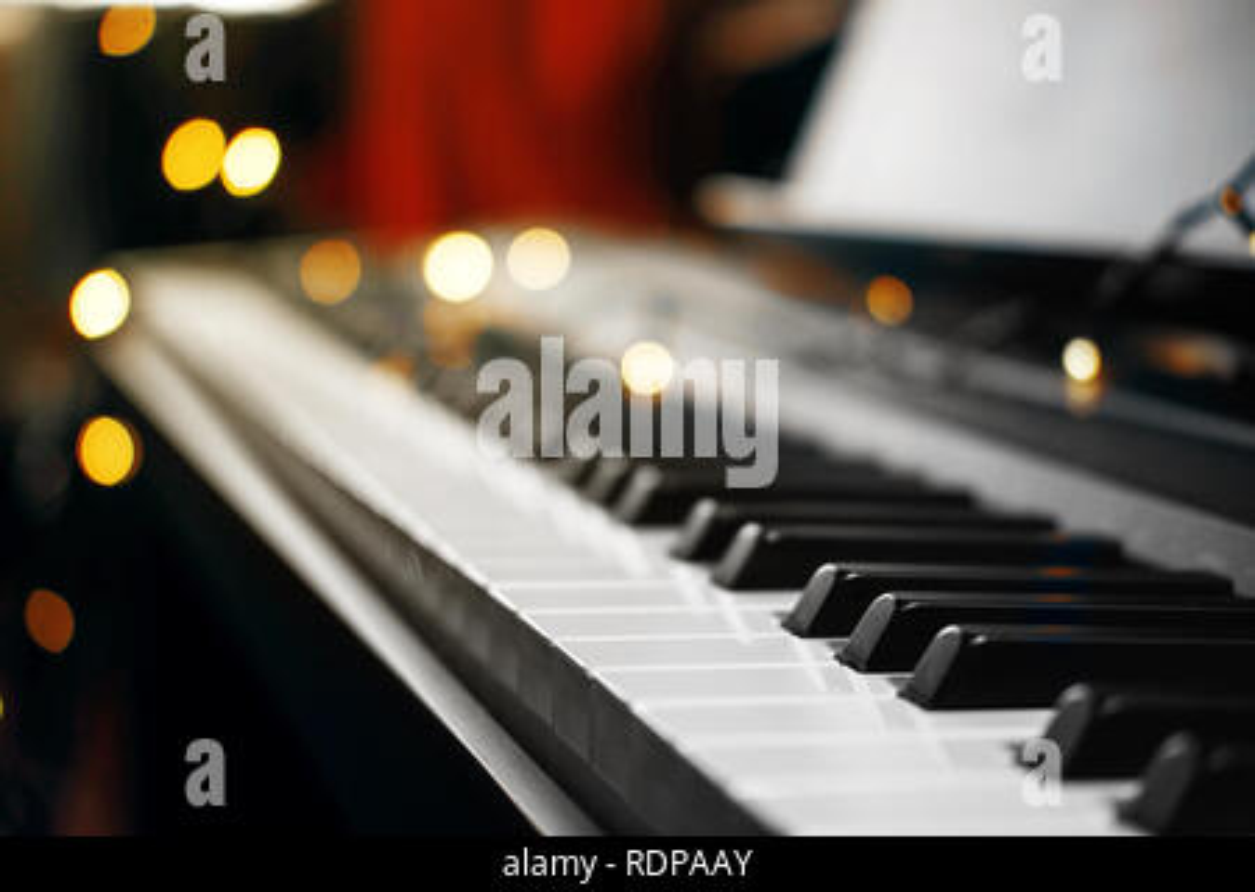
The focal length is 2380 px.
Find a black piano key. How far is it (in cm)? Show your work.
Pixel: (874, 581)
Opposite edges: (796, 603), (1225, 581)
Size in the image = √((1225 − 796)² + (603 − 581)²) = 430 px
Physical size ≈ 7.8 cm
Depth = focal length × physical size / size in the image = 2380 × 7.8 / 430 = 43.2 cm
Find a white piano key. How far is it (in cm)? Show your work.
Pixel: (941, 809)
Opposite edges: (748, 798), (1111, 809)
Size in the image = √((1111 − 748)² + (809 − 798)²) = 363 px
Physical size ≈ 5.1 cm
Depth = focal length × physical size / size in the image = 2380 × 5.1 / 363 = 33.4 cm
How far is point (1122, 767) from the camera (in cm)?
34.9
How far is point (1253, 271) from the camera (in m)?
0.513
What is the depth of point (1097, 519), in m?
0.510
